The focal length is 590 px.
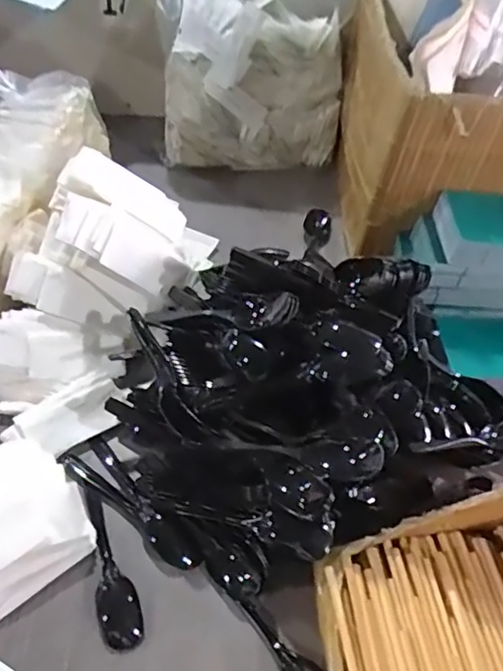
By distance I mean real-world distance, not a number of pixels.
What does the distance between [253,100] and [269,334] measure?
16.38 inches

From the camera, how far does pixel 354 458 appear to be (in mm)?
416

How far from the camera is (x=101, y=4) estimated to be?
77.7 cm

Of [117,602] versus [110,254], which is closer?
[117,602]

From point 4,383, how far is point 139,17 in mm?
535

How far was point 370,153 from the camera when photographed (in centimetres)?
66.6

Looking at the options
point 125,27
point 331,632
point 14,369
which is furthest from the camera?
point 125,27

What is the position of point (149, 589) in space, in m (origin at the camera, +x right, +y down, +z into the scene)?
(-0.083, 0.208, 0.459)

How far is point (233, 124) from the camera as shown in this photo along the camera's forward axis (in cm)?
79.9

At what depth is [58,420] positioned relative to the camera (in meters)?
0.530

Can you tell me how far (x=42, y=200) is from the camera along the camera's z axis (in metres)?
0.625

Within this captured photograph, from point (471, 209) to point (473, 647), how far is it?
1.358 ft

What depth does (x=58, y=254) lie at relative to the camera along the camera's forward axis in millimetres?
575

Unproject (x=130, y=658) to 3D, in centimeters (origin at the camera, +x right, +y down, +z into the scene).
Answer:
(-9.3, 24.9, 42.7)

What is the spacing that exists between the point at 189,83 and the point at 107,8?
15.5 centimetres

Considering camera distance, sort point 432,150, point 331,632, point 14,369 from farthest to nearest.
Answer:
point 432,150 > point 14,369 > point 331,632

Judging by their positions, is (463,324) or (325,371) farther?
(463,324)

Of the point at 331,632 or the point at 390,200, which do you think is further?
the point at 390,200

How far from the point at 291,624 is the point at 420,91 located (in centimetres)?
48.3

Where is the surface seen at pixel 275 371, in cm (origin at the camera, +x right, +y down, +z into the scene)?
(1.9, 3.1, 48.7)

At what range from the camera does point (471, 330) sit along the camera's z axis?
641 millimetres

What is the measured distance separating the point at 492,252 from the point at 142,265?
34.2 centimetres

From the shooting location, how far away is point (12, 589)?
43.7 cm
